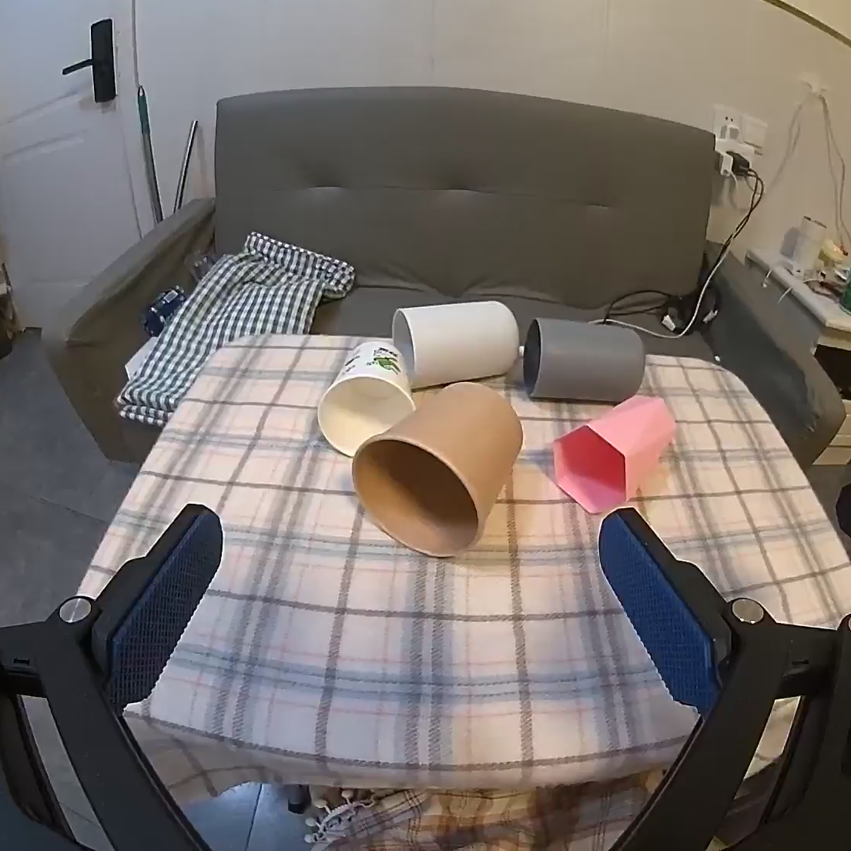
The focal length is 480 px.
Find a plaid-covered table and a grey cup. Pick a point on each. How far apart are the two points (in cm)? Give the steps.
Plaid-covered table: pixel (427, 636), depth ≈ 23.9 cm
Grey cup: pixel (585, 360), depth ≈ 37.8 cm
Offset in the image plane ≈ 21.0 cm
Depth offset = 37.8 − 23.9 = 13.9 cm
Straight-line distance = √(offset in the image plane² + depth offset²) = √(21.0² + 13.9²) = 25.2 cm
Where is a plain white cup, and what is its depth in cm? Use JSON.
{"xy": [458, 332], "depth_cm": 39.5}
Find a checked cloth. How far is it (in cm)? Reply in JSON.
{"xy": [242, 305], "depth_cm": 83.7}
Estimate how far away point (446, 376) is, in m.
0.408
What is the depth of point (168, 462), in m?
0.337
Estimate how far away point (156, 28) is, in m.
0.844
